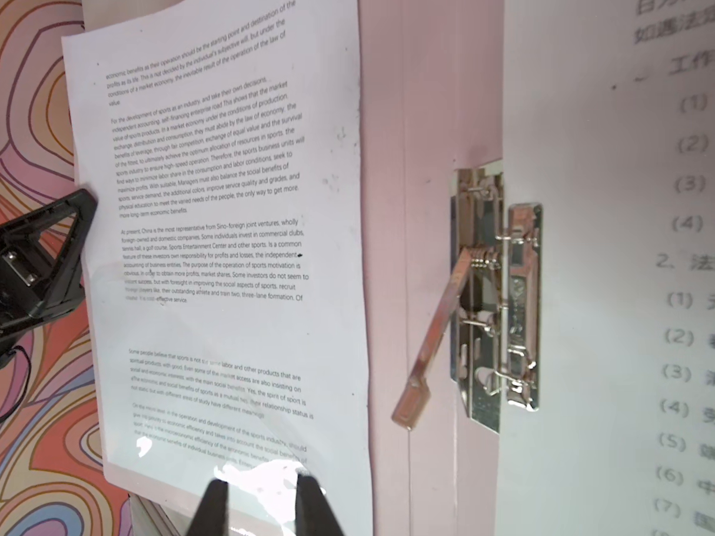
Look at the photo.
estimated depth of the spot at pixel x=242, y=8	211 millimeters
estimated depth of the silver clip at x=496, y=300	170 millimeters
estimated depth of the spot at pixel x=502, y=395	173 millimeters
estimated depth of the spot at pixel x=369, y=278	210 millimeters
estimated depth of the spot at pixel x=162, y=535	505 millimeters
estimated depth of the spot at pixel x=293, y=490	238 millimeters
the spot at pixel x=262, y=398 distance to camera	236 millimeters
